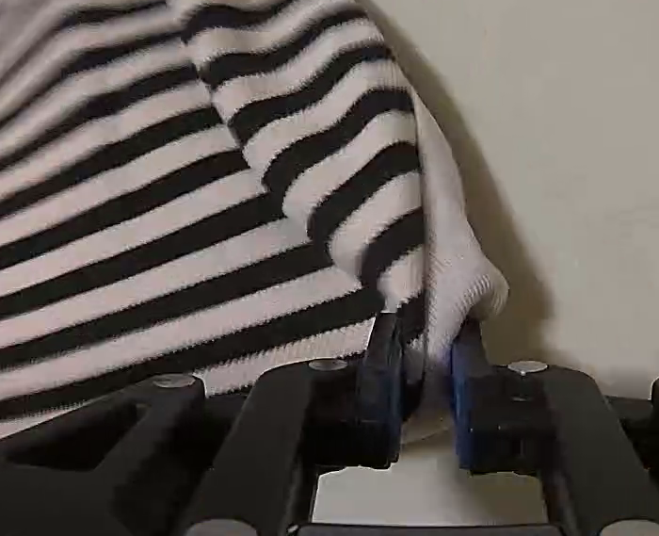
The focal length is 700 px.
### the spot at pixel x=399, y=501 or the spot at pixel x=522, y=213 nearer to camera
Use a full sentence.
Comparing how far the spot at pixel x=399, y=501 and the spot at pixel x=522, y=213 are from the camera, the nearer is the spot at pixel x=399, y=501.

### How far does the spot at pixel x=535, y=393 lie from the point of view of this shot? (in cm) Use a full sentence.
The estimated depth of the spot at pixel x=535, y=393 from the camera is 9.3 cm.

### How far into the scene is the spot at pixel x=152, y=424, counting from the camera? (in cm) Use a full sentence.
The spot at pixel x=152, y=424 appears at a camera distance of 9.0 cm.

